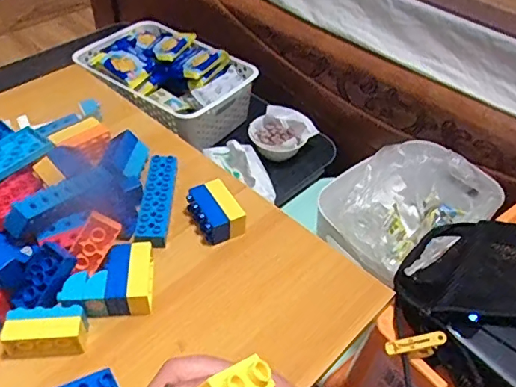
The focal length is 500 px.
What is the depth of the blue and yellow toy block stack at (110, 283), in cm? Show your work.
Opposite edges: (57, 295), (152, 294)
Real size ≈ 9.1 cm
Size in the image = √((152 - 57)² + (295 - 294)²) = 95 px
Depth = focal length · real size / size in the image = 500 · 9.1 / 95 = 47.9 cm
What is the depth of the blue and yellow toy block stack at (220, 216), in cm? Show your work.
Opposite edges: (199, 184), (233, 238)
Real size ≈ 6.9 cm
Size in the image = √((233 - 199)² + (238 - 184)²) = 64 px
Depth = focal length · real size / size in the image = 500 · 6.9 / 64 = 53.9 cm
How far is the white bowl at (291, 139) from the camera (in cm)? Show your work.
Opposite edges: (258, 151), (302, 113)
Real size ≈ 10.7 cm
Size in the image = √((302 - 258)² + (151 - 113)²) = 58 px
Depth = focal length · real size / size in the image = 500 · 10.7 / 58 = 92.2 cm
